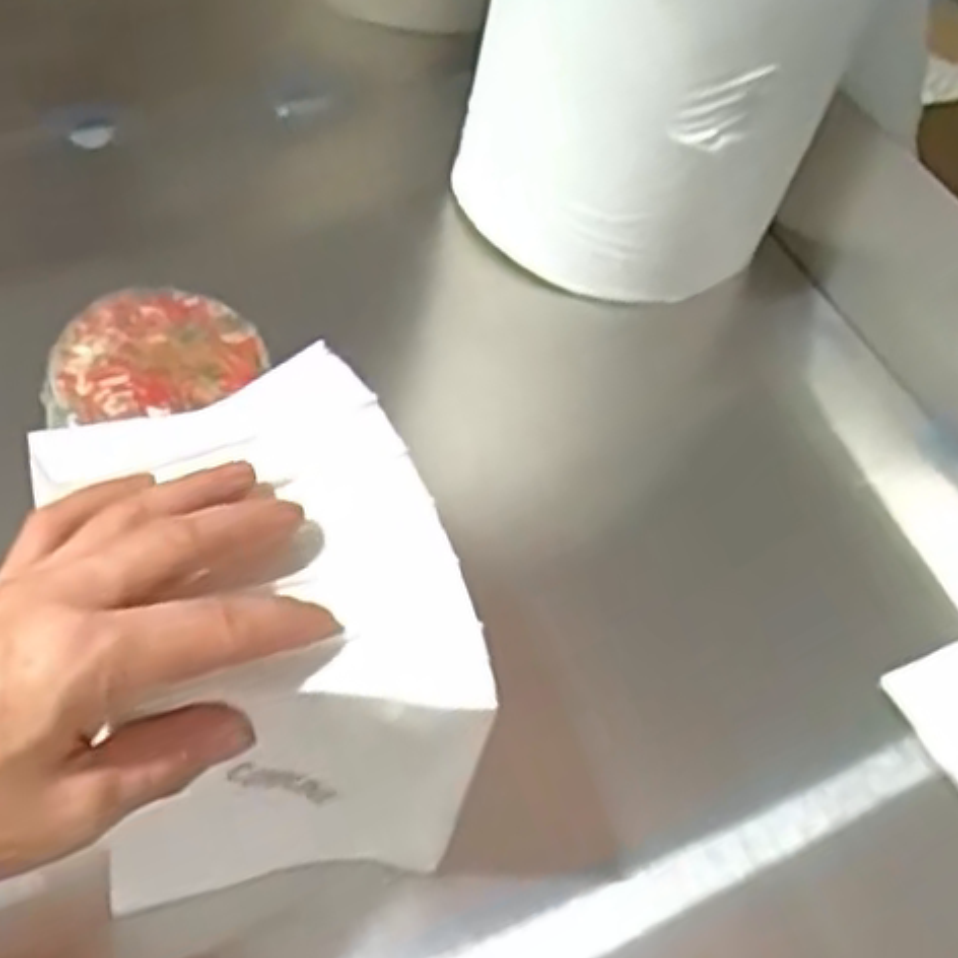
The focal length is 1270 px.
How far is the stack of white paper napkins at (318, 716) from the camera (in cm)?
43.9
